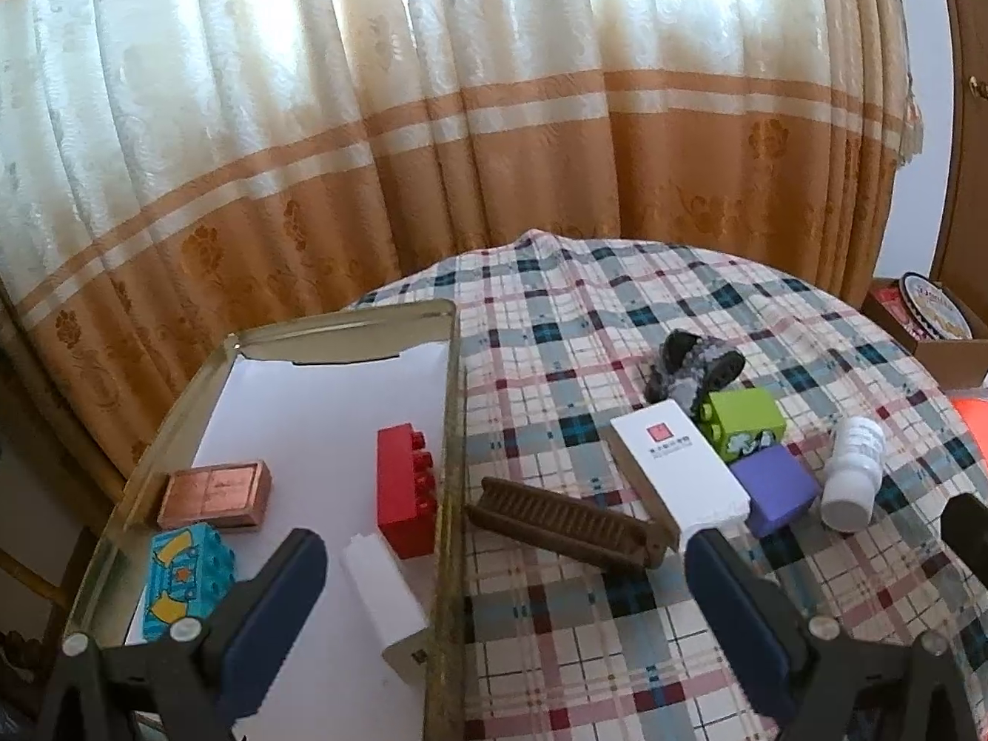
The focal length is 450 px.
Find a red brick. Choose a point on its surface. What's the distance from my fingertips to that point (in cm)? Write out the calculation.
Where the fingertips would meet: at (502, 524), depth ≈ 13.1 cm
Red brick: at (406, 485), depth ≈ 20.3 cm
Forward = object depth − fingertip depth = 20.3 − 13.1 = 7.2 cm
Right of the fingertips ≈ -4.4 cm
Down from the fingertips ≈ 0.2 cm
Straight-line distance = √(forward² + right² + down²) = √(7.2² + (-4.4)² + 0.2²) = 8.4 cm
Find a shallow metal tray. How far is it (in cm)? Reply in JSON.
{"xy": [447, 463], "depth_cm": 19.8}
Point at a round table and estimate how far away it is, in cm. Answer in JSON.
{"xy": [591, 656], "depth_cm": 16.9}
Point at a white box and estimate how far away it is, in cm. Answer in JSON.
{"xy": [384, 589], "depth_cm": 15.3}
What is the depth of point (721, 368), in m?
0.255
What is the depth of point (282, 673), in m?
0.161
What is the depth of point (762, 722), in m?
0.127
